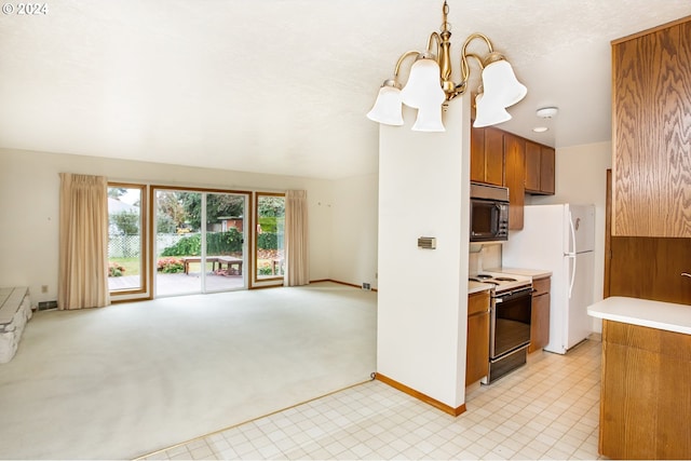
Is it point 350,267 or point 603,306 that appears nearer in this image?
point 603,306

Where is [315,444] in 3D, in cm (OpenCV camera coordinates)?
(-18, 131, 216)

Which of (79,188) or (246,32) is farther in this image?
(79,188)

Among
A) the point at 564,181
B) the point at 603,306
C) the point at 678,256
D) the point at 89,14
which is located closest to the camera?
the point at 89,14

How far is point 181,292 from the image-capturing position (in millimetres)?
6484

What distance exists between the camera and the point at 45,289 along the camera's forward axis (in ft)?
17.4

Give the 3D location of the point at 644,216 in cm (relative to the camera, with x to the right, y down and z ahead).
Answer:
(165, -8, 196)

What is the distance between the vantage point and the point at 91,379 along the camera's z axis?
307 cm

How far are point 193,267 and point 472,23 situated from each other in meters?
6.17

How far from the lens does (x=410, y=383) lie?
9.16 feet

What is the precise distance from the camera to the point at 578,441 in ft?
7.29

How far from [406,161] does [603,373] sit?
187cm

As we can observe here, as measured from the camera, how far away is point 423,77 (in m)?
1.27

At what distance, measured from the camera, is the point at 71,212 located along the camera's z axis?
5.34 meters

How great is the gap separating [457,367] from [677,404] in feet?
3.71

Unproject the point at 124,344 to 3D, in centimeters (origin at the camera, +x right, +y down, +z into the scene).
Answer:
(-244, 127, 392)

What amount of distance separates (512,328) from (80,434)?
3.32 metres

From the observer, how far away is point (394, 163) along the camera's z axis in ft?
9.65

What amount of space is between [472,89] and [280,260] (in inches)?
229

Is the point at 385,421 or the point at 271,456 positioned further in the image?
the point at 385,421

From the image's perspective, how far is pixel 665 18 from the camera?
178 centimetres

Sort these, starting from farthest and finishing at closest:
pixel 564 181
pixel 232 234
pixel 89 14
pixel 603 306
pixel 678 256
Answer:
pixel 232 234 → pixel 564 181 → pixel 678 256 → pixel 603 306 → pixel 89 14

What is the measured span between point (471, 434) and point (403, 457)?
1.74ft
